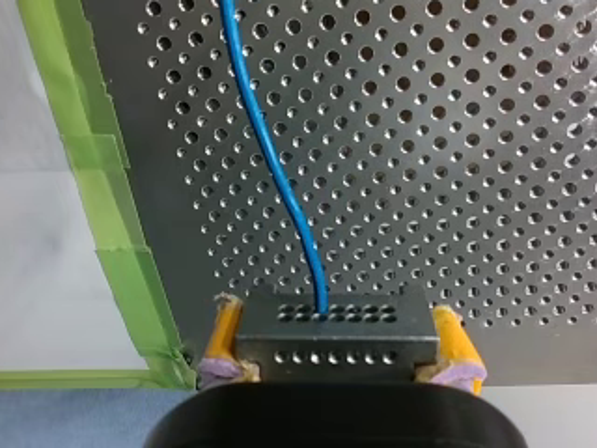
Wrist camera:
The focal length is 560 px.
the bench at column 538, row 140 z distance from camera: 34.1 centimeters
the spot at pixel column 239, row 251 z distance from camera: 42.1 centimeters
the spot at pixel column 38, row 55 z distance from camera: 36.4 centimeters
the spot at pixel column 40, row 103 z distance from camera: 38.3 centimeters
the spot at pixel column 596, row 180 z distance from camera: 34.8 centimeters
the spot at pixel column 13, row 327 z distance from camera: 50.2 centimeters
